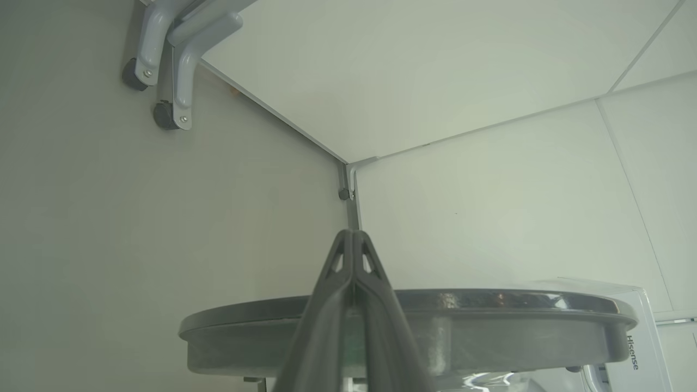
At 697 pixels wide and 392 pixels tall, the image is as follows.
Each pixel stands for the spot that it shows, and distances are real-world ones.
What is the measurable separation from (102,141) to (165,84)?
200 mm

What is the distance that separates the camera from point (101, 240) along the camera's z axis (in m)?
0.425

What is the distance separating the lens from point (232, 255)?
660mm

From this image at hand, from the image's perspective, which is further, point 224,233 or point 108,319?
point 224,233

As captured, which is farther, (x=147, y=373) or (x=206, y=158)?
(x=206, y=158)

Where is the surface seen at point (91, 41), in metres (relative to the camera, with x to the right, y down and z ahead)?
(-0.504, -0.301, 0.489)

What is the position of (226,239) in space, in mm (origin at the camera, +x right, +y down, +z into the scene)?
(-299, 114, 654)

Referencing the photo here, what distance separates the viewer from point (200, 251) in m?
0.582

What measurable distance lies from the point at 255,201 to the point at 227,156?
14.7cm

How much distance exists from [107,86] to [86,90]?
0.135 feet

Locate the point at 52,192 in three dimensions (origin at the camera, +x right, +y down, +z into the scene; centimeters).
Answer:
(-45.2, -0.3, 38.3)

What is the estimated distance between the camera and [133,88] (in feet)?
1.779

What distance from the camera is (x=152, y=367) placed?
1.441 ft

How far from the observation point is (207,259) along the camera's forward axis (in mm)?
594

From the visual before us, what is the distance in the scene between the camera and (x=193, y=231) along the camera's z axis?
581mm

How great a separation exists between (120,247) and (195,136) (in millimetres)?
312

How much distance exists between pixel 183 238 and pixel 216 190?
0.153 metres

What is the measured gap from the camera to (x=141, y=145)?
530 mm

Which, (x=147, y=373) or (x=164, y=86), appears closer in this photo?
(x=147, y=373)

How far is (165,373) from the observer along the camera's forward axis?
0.453 meters

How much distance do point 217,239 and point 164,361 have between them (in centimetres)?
25.4
